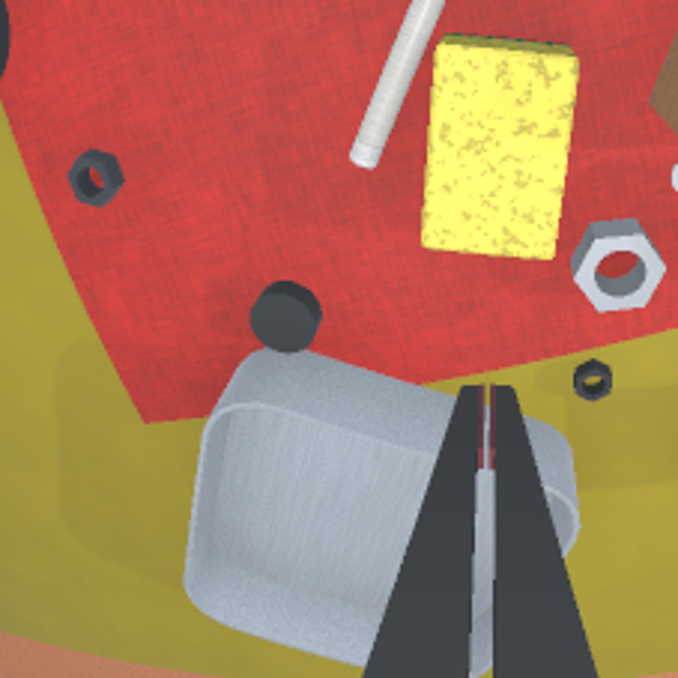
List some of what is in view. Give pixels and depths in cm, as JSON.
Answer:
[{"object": "nut", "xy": [625, 285], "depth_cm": 32.7}, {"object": "sponge", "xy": [497, 144], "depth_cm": 27.6}, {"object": "cap", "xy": [285, 318], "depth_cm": 37.1}, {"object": "marker", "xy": [404, 58], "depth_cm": 29.0}]

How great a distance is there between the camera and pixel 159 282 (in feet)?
1.30

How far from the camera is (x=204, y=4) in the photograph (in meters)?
0.31

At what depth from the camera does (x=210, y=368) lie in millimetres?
419

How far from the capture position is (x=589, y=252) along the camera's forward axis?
312 millimetres
